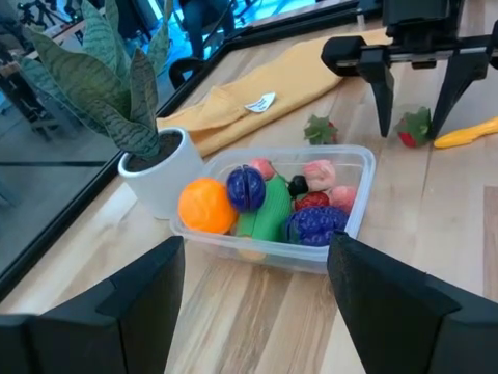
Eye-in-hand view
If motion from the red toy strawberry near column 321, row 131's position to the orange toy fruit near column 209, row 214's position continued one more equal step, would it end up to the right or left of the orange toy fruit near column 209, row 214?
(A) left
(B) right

(A)

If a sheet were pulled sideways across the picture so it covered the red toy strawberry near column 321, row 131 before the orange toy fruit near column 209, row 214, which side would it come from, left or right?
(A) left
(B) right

(B)

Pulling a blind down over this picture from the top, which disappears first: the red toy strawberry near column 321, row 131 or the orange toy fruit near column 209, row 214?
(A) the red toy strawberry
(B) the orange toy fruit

(A)

